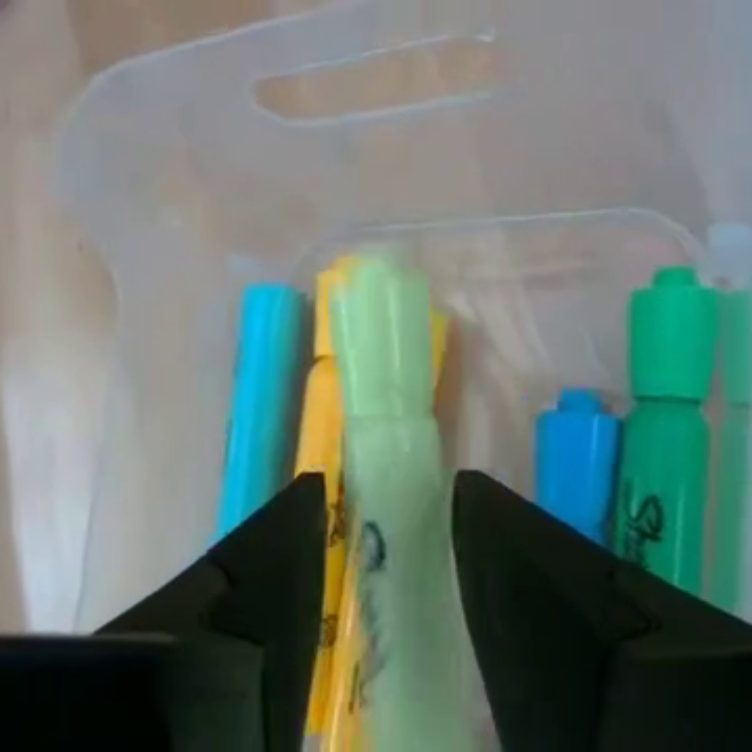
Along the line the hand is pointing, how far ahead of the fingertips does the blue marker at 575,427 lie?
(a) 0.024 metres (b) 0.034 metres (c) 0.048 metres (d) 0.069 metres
(b) 0.034 metres
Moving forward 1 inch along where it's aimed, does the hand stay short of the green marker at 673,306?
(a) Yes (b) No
(a) Yes
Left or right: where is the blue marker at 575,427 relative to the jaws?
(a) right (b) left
(a) right
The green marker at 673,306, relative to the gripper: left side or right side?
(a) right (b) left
(a) right
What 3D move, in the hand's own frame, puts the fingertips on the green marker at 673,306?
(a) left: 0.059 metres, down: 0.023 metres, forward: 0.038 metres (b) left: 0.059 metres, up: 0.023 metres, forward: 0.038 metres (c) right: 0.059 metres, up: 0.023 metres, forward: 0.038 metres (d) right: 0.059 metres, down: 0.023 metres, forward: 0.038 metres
(c) right: 0.059 metres, up: 0.023 metres, forward: 0.038 metres
